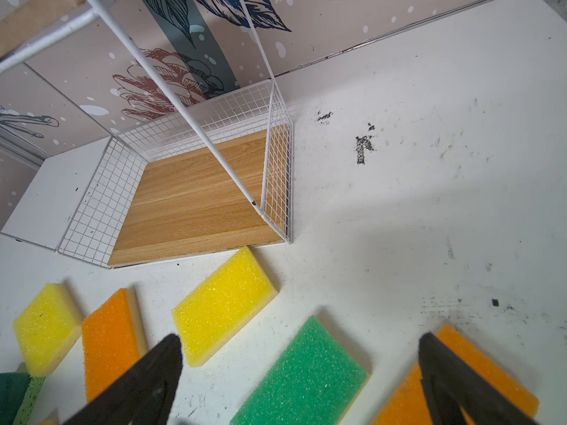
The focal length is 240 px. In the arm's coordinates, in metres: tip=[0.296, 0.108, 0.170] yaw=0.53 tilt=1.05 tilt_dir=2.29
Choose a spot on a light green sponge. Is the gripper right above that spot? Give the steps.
Light green sponge: at (303, 371)
Where the gripper would land: (347, 355)
Gap right in the picture ≈ -0.041 m
Gap up in the picture ≈ -0.011 m
Picture right, in the arm's axes = (cos(yaw), sin(yaw)) = (cos(0.53), sin(0.53)) = (0.863, 0.506)
Picture up, in the arm's axes = (-sin(yaw), cos(yaw)) = (-0.506, 0.863)
Move = gap right × picture right + gap up × picture up = -0.041 × (0.863, 0.506) + (-0.011) × (-0.506, 0.863) = (-0.030, -0.030) m
Goal = tip + move = (0.296, 0.108) + (-0.030, -0.030) = (0.266, 0.078) m
Length of the move = √((-0.030)² + (-0.030)²) = 0.042 m
Lined up (within 0.02 m)? 0.042 ≥ 0.02, so no
